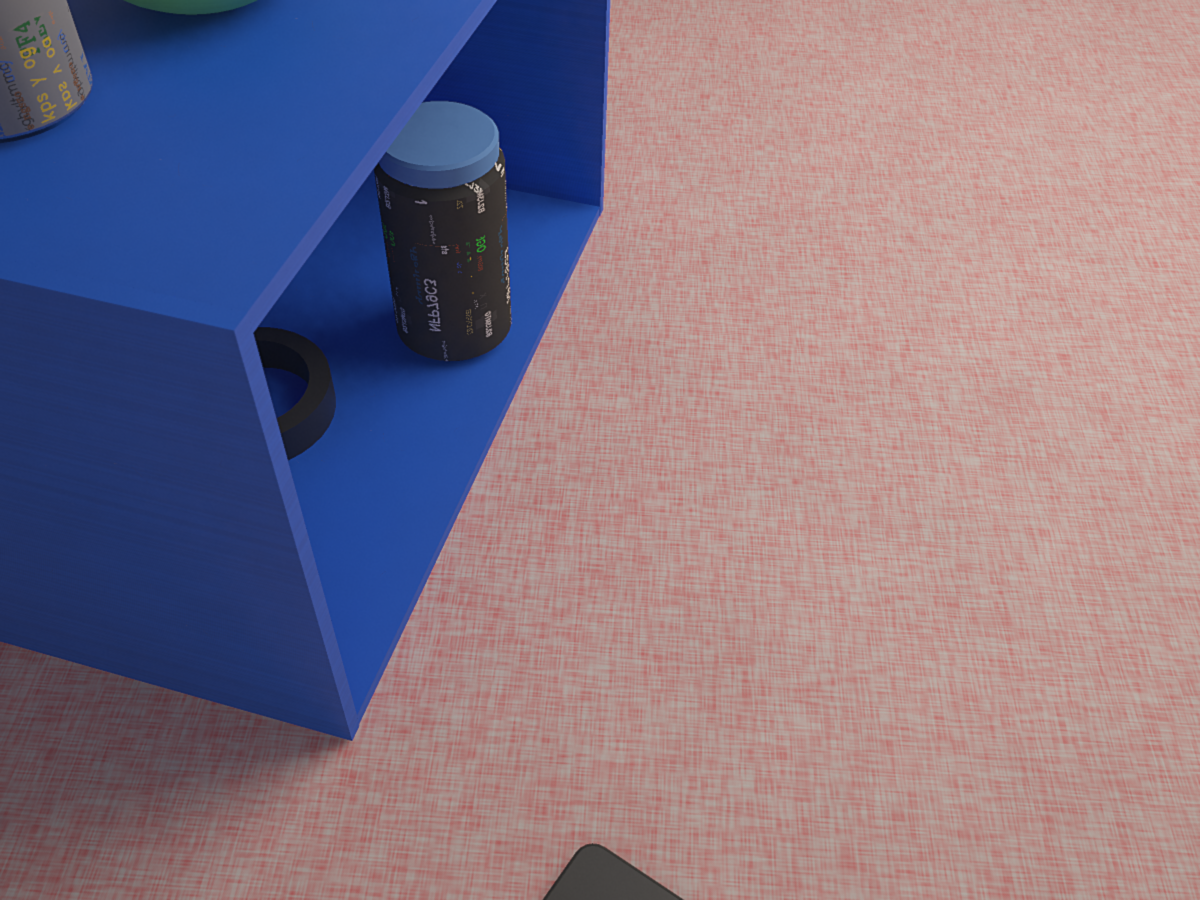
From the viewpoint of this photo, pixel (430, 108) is 66.3cm away.
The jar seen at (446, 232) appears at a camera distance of 65.2cm.
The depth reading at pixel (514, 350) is 74.5cm.
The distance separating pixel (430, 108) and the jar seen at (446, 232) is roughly 7.7cm.
